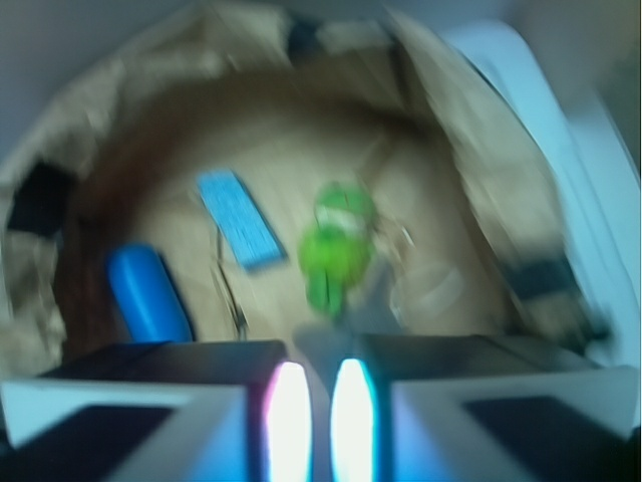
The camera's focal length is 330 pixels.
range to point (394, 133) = 20.4cm.
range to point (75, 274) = 19.6cm.
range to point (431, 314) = 19.3cm.
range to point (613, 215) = 18.6cm.
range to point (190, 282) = 21.3cm.
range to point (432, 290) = 19.4cm.
